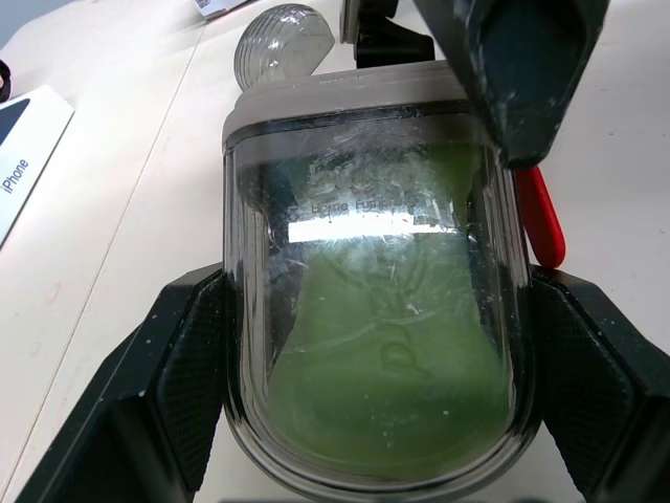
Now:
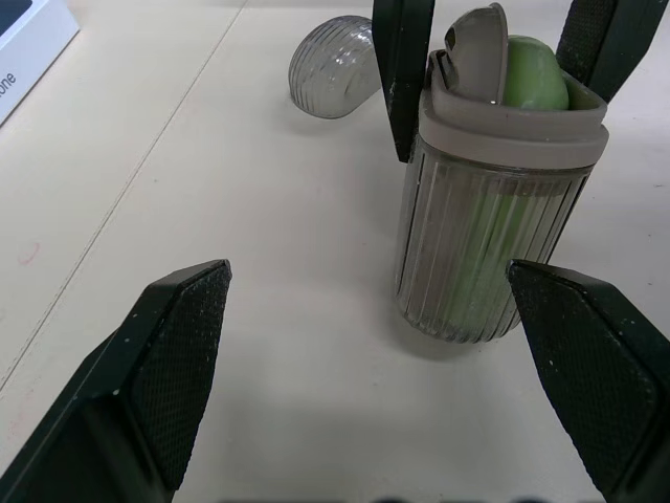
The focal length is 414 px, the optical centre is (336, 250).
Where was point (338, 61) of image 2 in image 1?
[274, 46]
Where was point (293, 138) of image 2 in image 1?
hidden
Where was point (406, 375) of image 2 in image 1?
hidden
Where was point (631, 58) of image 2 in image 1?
out of view
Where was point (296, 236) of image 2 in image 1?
hidden
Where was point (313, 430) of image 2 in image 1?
hidden
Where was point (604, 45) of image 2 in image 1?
out of view
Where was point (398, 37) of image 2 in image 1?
out of view
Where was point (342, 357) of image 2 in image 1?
hidden
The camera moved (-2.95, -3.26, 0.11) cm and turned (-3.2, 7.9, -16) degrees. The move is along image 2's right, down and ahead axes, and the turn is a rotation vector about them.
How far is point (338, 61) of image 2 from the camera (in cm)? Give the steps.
Same point in image 1: (274, 46)
Lens distortion: small
With the camera's turn undone = (274, 46) rotated by (3.2, -7.9, 16) degrees = (278, -6)
Disparity in y = -6 - 61 = -67 px
Pixels from centre = -6 - 250 = -256 px
Depth = (focal length × move down - pixels from centre × move ahead) / disparity = (414 × (-3.26) - (-256) × 0.11) / (-67) = (-1349.64 - (-28.16)) / (-67) = -1321.48 / (-67) = 19.7 cm
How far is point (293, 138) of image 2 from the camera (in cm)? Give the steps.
Same point in image 1: hidden, so can't triangulate
Estimated depth ≈ 19.8 cm
